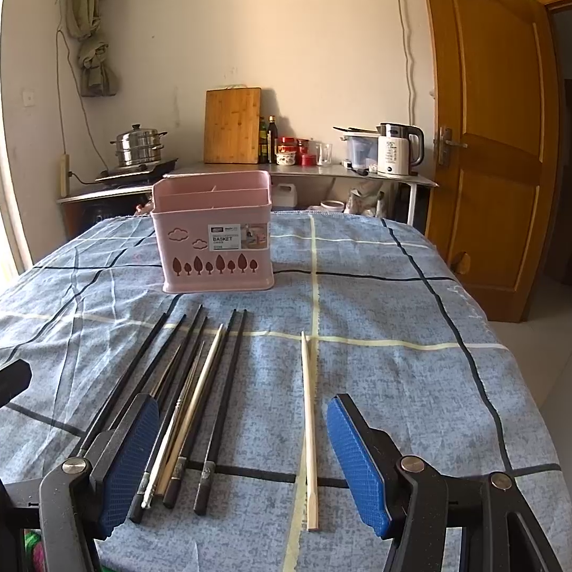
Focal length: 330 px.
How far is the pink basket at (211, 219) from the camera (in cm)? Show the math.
Physical size ≈ 13.8 cm
Opposite edges: (156, 234), (268, 229)
Apparent size = √((268 − 156)² + (234 − 229)²) = 112 px
Depth = focal length × physical size ÷ apparent size = 330 × 13.8 ÷ 112 = 40.7 cm
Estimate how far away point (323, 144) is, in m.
1.495
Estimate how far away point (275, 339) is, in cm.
31.9
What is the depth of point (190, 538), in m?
0.161
